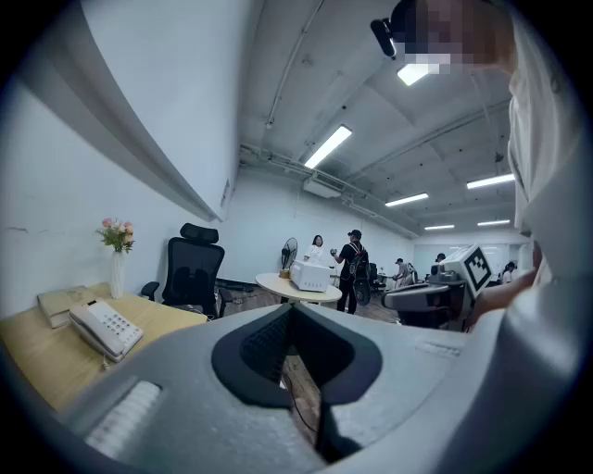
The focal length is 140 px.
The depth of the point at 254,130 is 2.20 meters.
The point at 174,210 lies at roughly 1.10 meters from the camera.
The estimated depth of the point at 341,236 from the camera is 4.32 meters.
